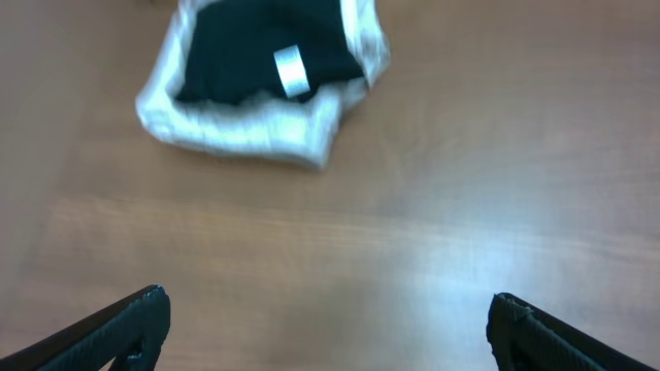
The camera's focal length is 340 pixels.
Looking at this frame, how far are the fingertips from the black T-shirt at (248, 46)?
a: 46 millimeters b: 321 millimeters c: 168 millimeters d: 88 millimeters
b
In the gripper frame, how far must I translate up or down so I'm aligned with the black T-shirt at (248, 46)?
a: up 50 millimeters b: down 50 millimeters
a
